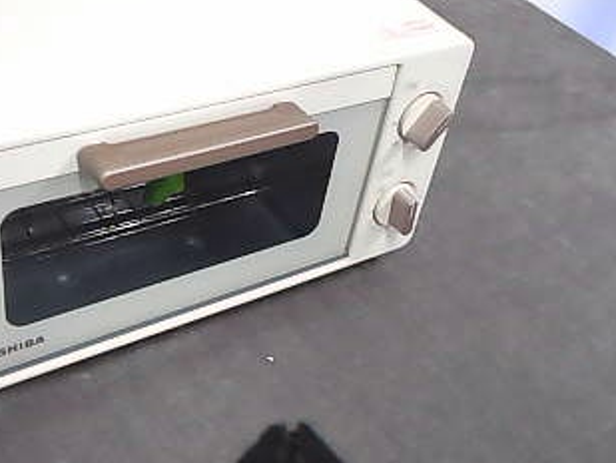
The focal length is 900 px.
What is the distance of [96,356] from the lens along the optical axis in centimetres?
60.2

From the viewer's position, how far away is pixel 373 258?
0.73m

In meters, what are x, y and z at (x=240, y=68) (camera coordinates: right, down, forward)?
(-0.038, -0.092, 0.515)

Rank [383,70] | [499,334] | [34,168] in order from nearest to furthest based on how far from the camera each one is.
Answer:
[34,168] → [383,70] → [499,334]

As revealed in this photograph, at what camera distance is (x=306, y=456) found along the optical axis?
116mm

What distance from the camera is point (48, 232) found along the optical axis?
0.48 meters

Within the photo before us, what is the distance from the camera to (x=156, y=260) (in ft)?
1.81

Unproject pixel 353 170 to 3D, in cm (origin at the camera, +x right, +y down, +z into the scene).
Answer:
(3.1, -4.1, 60.8)

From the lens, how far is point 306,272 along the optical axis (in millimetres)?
652

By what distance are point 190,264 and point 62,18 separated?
0.17m

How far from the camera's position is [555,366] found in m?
0.67

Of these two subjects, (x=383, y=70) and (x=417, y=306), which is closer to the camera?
(x=383, y=70)

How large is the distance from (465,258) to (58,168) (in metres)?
0.39

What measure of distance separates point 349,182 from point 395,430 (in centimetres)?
16.9

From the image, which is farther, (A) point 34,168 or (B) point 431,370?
(B) point 431,370

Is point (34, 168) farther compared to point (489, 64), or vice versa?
point (489, 64)

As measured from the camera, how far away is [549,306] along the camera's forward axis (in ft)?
2.37

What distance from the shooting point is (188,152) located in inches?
18.36

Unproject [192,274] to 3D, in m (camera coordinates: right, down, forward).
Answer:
(-0.074, 0.028, 0.579)

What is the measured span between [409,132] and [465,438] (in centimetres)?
20.7

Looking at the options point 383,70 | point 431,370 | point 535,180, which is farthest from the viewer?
point 535,180

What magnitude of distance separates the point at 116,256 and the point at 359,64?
18.4 cm

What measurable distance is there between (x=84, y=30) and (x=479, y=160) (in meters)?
0.46
